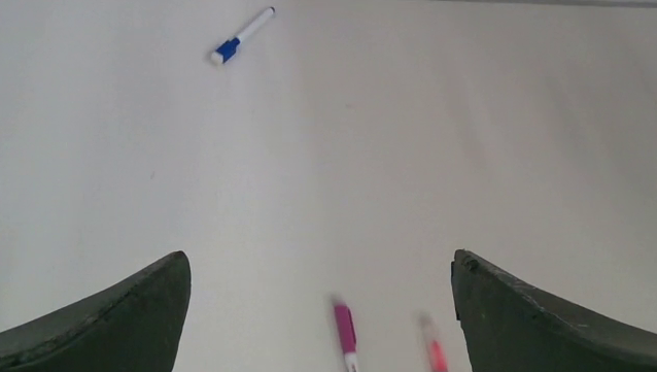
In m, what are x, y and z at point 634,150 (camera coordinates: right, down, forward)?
(0.376, -0.043, 0.544)

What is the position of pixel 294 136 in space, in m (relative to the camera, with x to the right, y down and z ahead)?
(-0.036, -0.051, 0.465)

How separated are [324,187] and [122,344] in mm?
349

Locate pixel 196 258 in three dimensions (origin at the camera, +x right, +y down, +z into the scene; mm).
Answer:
(-116, 63, 383)

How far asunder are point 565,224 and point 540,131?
0.400ft

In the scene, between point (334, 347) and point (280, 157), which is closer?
point (334, 347)

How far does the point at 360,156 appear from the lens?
468 millimetres

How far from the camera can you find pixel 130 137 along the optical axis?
0.430m

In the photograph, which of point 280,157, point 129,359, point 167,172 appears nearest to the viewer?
point 129,359

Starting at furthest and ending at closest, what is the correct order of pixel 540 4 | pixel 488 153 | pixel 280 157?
1. pixel 540 4
2. pixel 488 153
3. pixel 280 157

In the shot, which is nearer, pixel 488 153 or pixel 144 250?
pixel 144 250

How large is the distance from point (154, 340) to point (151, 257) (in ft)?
0.931

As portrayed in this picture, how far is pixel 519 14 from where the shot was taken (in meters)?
0.635

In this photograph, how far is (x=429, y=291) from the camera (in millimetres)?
408

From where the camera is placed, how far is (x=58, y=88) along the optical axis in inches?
17.39

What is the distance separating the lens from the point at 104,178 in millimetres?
404

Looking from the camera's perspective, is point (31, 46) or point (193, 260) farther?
point (31, 46)

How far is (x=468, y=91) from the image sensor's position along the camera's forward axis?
54.3cm

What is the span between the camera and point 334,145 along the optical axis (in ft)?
1.536

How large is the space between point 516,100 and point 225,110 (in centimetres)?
35.0

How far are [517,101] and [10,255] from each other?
554 millimetres

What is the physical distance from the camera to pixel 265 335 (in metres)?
0.362
